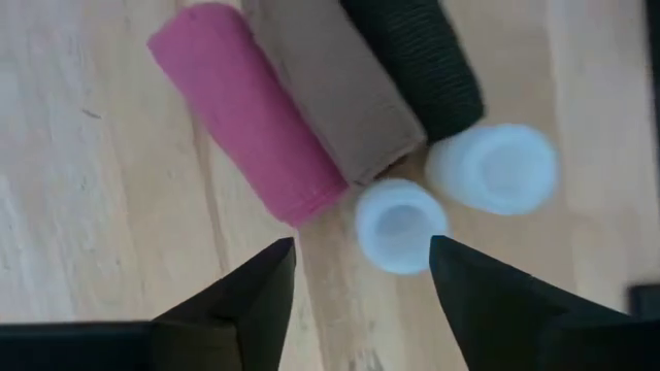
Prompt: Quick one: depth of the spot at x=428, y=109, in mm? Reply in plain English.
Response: The camera is separated from the spot at x=428, y=109 by 134 mm.

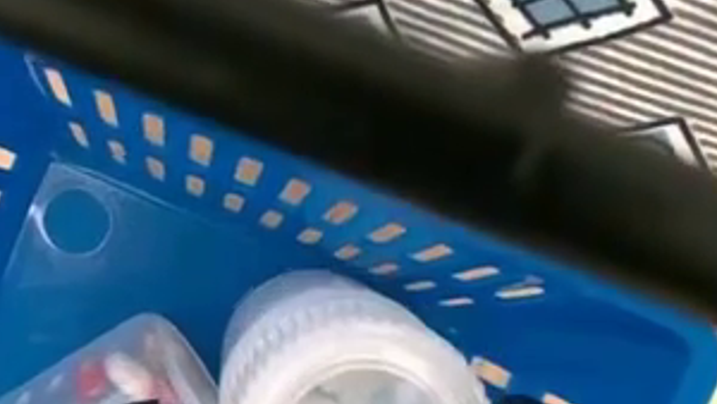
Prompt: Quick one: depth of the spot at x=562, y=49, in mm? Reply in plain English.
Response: The camera is separated from the spot at x=562, y=49 by 105 mm.

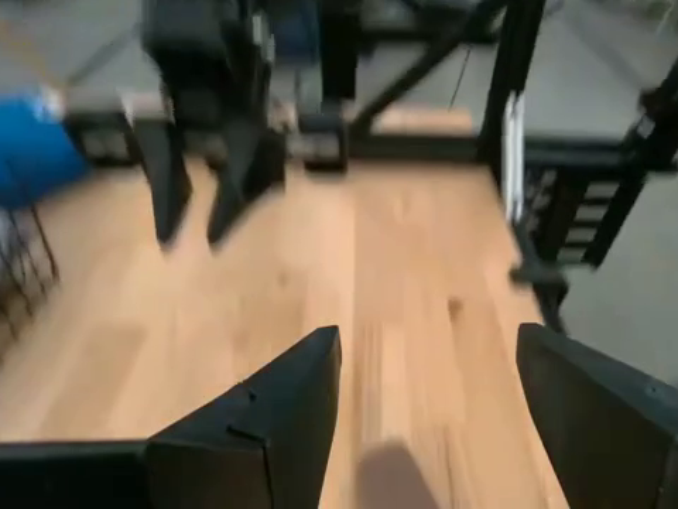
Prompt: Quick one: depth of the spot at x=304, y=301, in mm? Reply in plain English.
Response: The camera is separated from the spot at x=304, y=301 by 456 mm.

